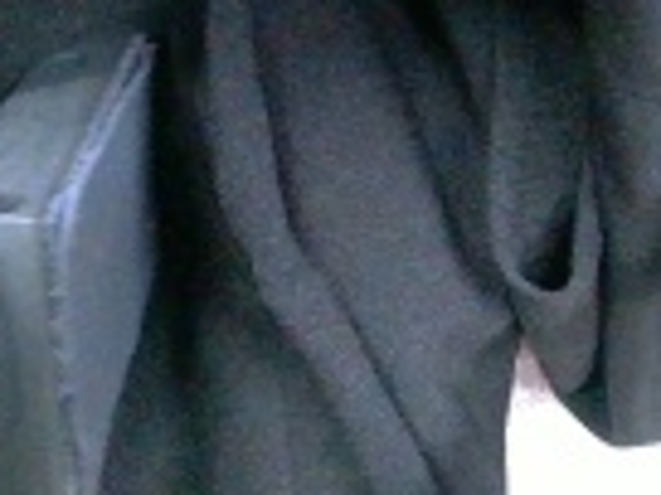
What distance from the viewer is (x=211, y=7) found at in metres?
0.104

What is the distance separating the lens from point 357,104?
108 millimetres

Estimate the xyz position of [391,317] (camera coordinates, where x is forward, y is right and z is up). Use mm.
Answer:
(107, 6, -7)

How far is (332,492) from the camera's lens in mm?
112

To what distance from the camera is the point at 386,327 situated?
107 mm

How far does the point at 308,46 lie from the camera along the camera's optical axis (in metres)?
0.109

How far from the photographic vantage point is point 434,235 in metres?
0.107

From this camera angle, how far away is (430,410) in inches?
4.25

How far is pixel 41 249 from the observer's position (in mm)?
75

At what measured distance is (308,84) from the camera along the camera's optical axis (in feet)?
0.354
